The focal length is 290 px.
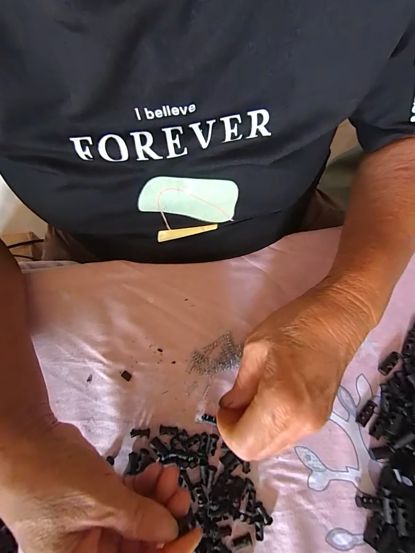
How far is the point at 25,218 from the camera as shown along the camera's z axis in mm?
556

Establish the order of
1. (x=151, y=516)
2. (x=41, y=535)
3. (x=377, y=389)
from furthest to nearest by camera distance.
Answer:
(x=377, y=389) > (x=151, y=516) > (x=41, y=535)

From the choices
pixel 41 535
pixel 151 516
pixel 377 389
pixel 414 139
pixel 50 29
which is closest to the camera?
pixel 50 29

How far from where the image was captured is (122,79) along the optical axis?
0.15 meters

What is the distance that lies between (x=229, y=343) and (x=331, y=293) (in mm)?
113

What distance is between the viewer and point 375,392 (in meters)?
0.27

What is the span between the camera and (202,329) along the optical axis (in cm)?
28.1

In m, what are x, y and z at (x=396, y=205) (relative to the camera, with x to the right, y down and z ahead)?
(0.151, -0.057, 0.228)

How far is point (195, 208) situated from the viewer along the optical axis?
9.28 inches

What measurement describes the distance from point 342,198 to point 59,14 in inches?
16.81

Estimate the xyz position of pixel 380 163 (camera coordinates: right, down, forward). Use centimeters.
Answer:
(15.5, -10.1, 25.6)

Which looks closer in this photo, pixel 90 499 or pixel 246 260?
pixel 90 499

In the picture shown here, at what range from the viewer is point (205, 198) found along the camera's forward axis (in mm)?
228

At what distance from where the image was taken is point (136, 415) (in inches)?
10.25

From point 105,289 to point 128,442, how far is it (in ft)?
0.47

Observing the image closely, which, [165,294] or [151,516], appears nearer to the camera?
[151,516]

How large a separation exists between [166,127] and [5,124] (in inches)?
3.73

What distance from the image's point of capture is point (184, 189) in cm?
22.2

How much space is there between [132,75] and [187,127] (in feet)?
0.14

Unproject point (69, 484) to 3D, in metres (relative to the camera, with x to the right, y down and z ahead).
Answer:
(-0.081, 0.121, 0.167)

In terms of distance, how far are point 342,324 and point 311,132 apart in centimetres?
13.0

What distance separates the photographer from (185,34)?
0.14 metres

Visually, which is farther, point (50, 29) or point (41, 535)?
point (41, 535)
